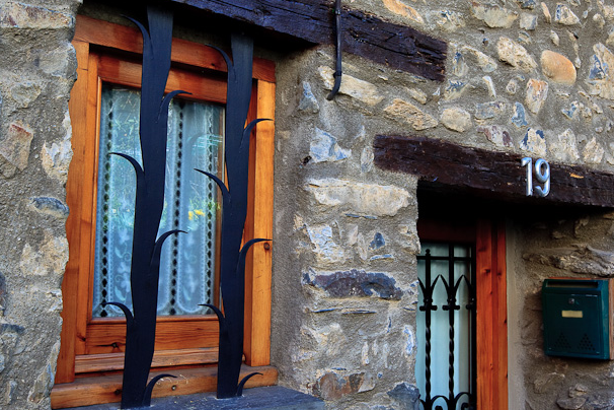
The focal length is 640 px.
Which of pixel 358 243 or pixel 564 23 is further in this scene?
pixel 564 23

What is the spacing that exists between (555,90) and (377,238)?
1.28 m

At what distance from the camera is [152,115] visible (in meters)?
1.97

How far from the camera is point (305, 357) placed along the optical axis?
2106 millimetres

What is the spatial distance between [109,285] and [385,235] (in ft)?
3.11

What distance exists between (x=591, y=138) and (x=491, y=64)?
2.42 ft

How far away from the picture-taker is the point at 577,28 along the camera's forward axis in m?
3.03

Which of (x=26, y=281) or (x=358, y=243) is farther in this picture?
(x=358, y=243)

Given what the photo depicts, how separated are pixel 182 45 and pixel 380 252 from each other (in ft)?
3.18

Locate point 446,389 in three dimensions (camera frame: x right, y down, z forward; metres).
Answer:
(0.70, 0.93, 3.18)

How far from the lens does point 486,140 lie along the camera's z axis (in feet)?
8.63

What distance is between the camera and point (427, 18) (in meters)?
2.52

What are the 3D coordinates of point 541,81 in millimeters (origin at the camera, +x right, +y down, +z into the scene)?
(1056, -554, 2855)

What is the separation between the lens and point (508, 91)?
8.93ft

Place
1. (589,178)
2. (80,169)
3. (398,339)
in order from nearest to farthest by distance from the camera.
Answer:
(80,169), (398,339), (589,178)

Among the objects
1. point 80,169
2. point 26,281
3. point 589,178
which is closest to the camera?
point 26,281

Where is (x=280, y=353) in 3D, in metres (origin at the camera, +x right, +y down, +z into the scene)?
(-0.09, 0.52, 2.22)

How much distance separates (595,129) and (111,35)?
2.26m

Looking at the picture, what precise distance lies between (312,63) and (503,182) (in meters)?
0.99

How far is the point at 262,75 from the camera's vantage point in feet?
7.54

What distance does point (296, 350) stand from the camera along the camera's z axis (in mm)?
2135

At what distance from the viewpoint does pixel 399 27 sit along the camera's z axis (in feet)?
7.99
